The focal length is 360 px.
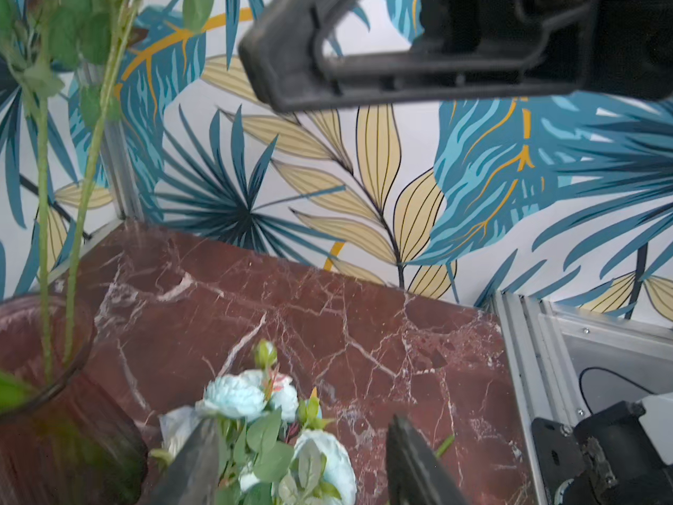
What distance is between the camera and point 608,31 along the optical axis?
0.276 ft

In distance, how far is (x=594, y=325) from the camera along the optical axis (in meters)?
0.637

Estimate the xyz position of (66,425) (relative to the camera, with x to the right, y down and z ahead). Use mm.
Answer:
(-202, 120, 255)

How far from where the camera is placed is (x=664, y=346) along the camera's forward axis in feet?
2.047

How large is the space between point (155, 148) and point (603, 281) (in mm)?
795

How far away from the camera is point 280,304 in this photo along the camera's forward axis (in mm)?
576

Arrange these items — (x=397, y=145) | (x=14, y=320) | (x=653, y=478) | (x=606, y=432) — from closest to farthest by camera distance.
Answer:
(x=14, y=320), (x=653, y=478), (x=606, y=432), (x=397, y=145)

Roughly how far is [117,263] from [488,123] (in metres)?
0.621

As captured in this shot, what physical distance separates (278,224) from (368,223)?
171 millimetres

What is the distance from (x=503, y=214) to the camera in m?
0.577

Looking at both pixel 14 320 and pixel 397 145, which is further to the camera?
pixel 397 145

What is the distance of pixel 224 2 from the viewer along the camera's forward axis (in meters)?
0.463

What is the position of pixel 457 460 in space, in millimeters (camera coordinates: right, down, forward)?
(137, 223, 445)

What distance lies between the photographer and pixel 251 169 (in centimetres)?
61.2

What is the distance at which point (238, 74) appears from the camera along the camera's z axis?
51.9 centimetres

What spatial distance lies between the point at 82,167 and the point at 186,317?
0.336 meters

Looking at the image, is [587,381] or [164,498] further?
[587,381]

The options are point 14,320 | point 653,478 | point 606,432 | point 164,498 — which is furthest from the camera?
point 606,432

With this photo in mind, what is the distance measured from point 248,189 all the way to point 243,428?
16.01 inches

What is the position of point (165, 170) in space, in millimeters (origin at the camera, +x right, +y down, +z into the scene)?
(-332, -148, 652)

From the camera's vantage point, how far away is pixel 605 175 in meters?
0.517

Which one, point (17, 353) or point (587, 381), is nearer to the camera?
point (17, 353)

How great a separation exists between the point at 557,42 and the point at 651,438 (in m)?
0.356
